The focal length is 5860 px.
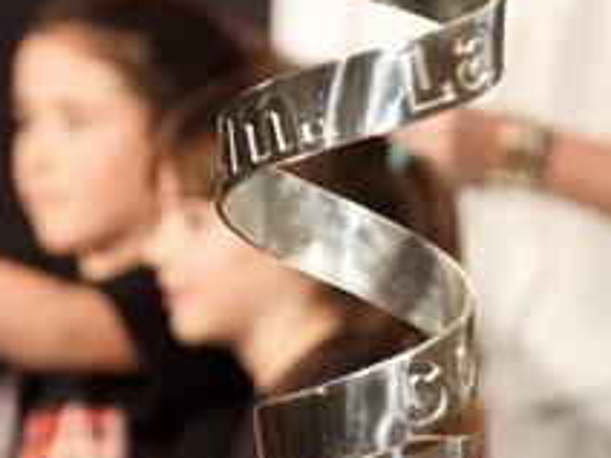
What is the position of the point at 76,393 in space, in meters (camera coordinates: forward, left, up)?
(5.64, 0.22, -0.16)

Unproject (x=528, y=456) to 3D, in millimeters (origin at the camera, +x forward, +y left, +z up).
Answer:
(5323, -202, -206)

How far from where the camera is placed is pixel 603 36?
541 centimetres

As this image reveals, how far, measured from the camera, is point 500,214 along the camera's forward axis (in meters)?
5.38

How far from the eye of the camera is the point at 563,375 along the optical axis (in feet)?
17.4

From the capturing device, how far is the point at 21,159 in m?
5.61

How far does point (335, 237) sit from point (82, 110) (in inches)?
116

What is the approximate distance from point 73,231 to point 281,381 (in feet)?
4.33

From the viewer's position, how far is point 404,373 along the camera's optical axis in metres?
2.51

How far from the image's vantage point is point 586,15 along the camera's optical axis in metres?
5.39

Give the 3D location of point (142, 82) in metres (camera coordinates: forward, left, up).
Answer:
(5.48, 0.15, 0.14)

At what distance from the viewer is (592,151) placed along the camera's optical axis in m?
5.10

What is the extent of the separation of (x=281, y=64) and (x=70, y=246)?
38cm

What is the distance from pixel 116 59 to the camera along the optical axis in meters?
5.49

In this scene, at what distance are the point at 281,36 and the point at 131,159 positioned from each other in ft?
0.76

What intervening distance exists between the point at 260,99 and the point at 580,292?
2813 millimetres

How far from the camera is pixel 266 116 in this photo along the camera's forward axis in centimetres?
254

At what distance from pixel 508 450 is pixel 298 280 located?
72cm

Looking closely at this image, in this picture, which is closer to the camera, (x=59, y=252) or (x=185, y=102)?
(x=185, y=102)
